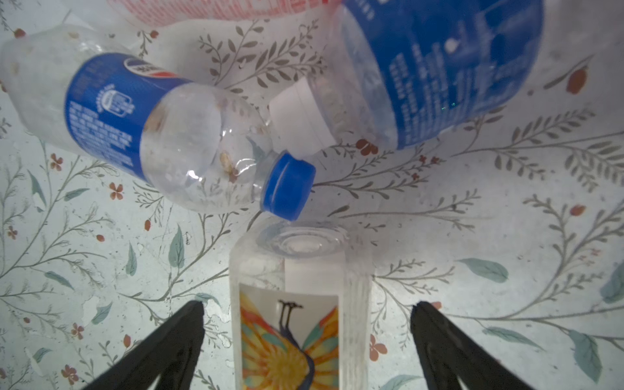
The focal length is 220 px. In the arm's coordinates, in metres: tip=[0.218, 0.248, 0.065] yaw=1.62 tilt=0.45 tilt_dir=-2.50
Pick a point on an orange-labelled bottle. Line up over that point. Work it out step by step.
Orange-labelled bottle: pixel (293, 304)
Going straight down, the gripper lands at: (308, 314)
Offset right in the picture ≈ 0.001 m
Offset up in the picture ≈ 0.016 m
Picture right, in the arm's axes = (cos(yaw), sin(yaw)) = (cos(1.62), sin(1.62)) = (-0.049, 0.999)
Picture up, in the arm's axes = (-sin(yaw), cos(yaw)) = (-0.999, -0.049)
Move = offset right × picture right + offset up × picture up = 0.001 × (-0.049, 0.999) + 0.016 × (-0.999, -0.049) = (-0.016, 0.000) m
Target = tip + move = (0.218, 0.248) + (-0.016, 0.000) = (0.202, 0.248) m
Length of the move = √((-0.016)² + 0.000²) = 0.016 m
Lined up before the move (within 0.02 m)? 0.016 < 0.02, so yes
